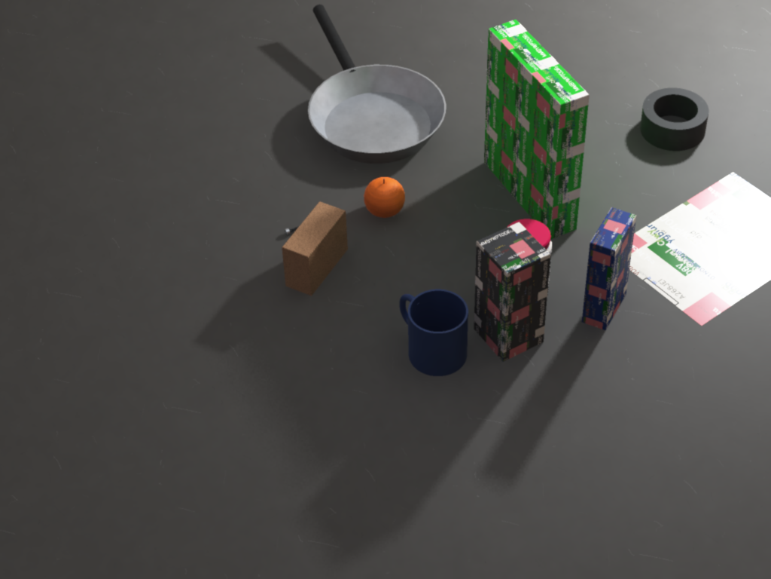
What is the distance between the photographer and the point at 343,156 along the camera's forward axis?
8.616 feet

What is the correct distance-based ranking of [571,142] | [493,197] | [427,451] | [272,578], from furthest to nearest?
1. [493,197]
2. [571,142]
3. [427,451]
4. [272,578]

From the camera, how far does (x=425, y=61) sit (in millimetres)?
2806

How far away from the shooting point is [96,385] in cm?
228.2

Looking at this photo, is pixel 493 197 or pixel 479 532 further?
pixel 493 197

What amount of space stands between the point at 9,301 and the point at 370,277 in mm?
572

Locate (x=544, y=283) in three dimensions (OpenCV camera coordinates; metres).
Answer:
(0.232, -0.009, 2.223)

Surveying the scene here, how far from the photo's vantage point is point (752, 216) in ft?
8.207

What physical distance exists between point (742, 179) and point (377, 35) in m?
0.744

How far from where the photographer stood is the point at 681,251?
245.0 cm

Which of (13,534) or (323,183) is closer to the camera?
(13,534)

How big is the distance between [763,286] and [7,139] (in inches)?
51.79

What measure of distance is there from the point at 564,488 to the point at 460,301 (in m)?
0.322

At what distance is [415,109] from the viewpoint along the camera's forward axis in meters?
2.704

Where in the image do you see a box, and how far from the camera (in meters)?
(510, 291), 2.190 meters

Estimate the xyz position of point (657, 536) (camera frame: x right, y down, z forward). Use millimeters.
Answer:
(370, 335, 2073)

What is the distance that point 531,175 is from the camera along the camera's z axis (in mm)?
2451

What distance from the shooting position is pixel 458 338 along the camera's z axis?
223.5 centimetres
